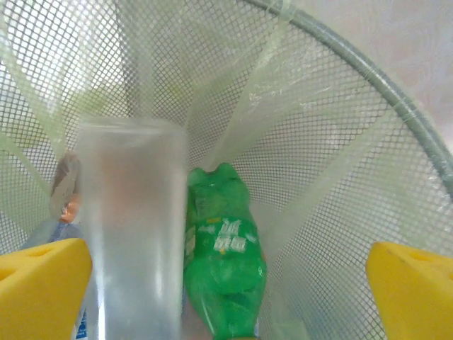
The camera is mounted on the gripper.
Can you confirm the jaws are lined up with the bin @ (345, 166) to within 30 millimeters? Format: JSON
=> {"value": false}
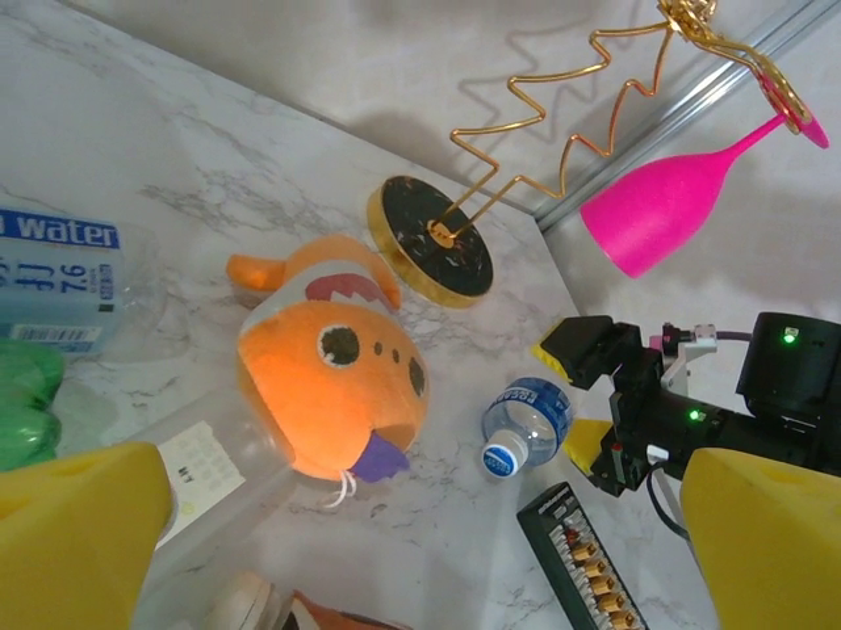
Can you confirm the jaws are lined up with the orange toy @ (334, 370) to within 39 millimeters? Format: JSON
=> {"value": false}
